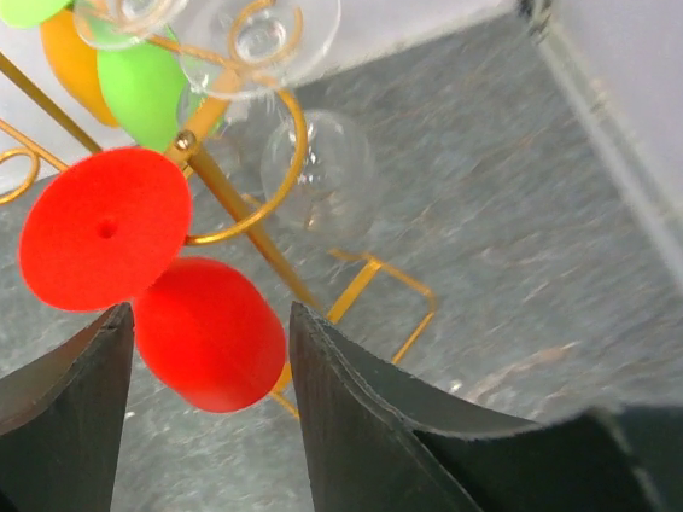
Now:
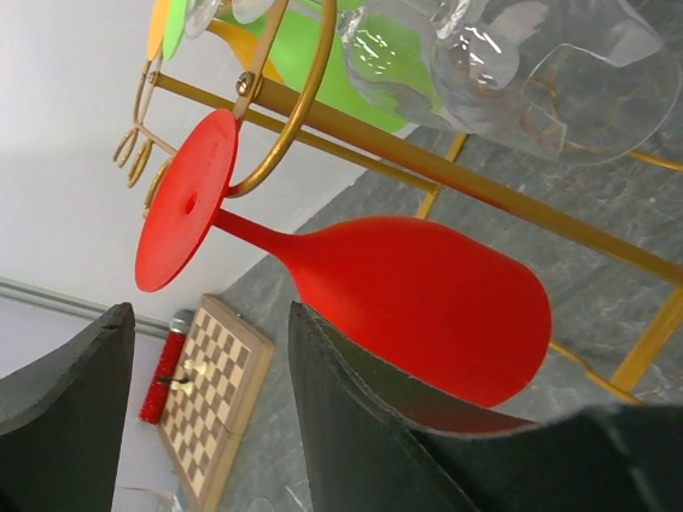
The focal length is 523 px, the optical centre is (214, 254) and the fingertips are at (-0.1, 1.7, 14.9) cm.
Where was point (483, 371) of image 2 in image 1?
[248, 388]
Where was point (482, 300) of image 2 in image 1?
[262, 337]
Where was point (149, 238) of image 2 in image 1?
[40, 243]
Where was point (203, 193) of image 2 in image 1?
[135, 228]
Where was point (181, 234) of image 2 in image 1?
[96, 257]
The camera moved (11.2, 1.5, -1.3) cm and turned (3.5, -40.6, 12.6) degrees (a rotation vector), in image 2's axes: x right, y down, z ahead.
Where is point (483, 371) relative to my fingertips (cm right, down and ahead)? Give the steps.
Match in image 1: (248, 388)
Lens distortion: small
Without the rotation = (248, 388) rotated by (-3.5, 40.6, -12.6) degrees = (784, 420)
Shift in x = 784 - 483 = 301 px
Pixels from centre = 784 - 214 = 570 px
Depth = (focal length * move right - pixels from centre * move ahead) / shift = (523 * 11.2 - 570 * (-1.3)) / 301 = (5857.6 - (-741)) / 301 = 6598.6 / 301 = 21.9 cm
Right of the camera = (x - centre x) * depth / focal length = (483 - 214) * 21.9 / 523 = 11.3 cm
Down from the camera = (y - centre y) * depth / focal length = (371 - 254) * 21.9 / 523 = 4.9 cm
Offset = (right, down, depth) - fingertips = (11.3, 4.9, 21.9) - (-0.1, 1.7, 14.9) = (11.4, 3.2, 7.0) cm
If I closed now, would that point be between the fingertips? no
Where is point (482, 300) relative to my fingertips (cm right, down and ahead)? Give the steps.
Match in image 1: (262, 337)
Lens distortion: small
Without the rotation = (262, 337) rotated by (-3.5, 40.6, -12.6) degrees = (789, 343)
Shift in x = 789 - 482 = 307 px
Pixels from centre = 789 - 214 = 575 px
Depth = (focal length * move right - pixels from centre * move ahead) / shift = (523 * 11.2 - 575 * (-1.3)) / 307 = (5857.6 - (-747.5)) / 307 = 6605.1 / 307 = 21.5 cm
Right of the camera = (x - centre x) * depth / focal length = (482 - 214) * 21.5 / 523 = 11.0 cm
Down from the camera = (y - centre y) * depth / focal length = (300 - 254) * 21.5 / 523 = 1.9 cm
Offset = (right, down, depth) - fingertips = (11.0, 1.9, 21.5) - (-0.1, 1.7, 14.9) = (11.1, 0.2, 6.6) cm
If I closed now, would that point be between the fingertips? no
